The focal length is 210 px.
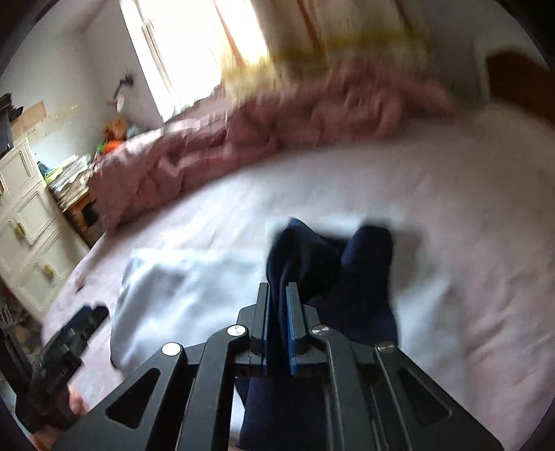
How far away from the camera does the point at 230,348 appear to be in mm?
66

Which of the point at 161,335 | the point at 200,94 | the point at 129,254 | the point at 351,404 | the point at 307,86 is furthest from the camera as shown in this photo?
the point at 200,94

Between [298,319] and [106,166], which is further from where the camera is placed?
[106,166]

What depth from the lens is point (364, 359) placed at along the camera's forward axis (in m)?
0.06

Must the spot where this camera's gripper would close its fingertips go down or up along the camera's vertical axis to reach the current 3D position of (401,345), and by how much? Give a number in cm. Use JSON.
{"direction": "down", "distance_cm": 6.3}

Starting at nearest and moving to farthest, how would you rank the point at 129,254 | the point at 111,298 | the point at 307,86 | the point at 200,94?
the point at 111,298
the point at 129,254
the point at 307,86
the point at 200,94

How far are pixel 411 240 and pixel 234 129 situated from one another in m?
0.63

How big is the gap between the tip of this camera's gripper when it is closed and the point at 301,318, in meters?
0.05

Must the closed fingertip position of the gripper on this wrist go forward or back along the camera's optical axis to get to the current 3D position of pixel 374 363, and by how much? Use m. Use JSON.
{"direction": "back", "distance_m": 0.071}

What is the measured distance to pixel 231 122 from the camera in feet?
2.10

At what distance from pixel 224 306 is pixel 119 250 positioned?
540mm

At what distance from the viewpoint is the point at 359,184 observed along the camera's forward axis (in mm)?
396

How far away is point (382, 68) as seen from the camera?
569 millimetres

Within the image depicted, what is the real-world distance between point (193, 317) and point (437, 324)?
0.26 m

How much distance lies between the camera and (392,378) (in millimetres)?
46

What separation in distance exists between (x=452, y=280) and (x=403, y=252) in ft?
0.25

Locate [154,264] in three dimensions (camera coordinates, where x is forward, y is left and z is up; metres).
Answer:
(0.271, 0.178, -0.043)

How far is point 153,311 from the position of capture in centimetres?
22.8

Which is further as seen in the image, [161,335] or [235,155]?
[235,155]

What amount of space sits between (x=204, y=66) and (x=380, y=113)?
4.482 ft

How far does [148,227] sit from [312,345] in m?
0.68

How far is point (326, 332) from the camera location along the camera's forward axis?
0.07 metres

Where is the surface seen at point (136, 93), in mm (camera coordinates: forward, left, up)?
(1163, 1147, 1150)

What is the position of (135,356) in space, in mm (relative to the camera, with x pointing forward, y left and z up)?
(180, 169, -146)

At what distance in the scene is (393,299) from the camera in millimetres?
190

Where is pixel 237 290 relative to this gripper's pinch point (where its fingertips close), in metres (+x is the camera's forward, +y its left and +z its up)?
(0.115, 0.049, -0.031)

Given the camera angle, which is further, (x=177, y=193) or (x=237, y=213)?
(x=177, y=193)
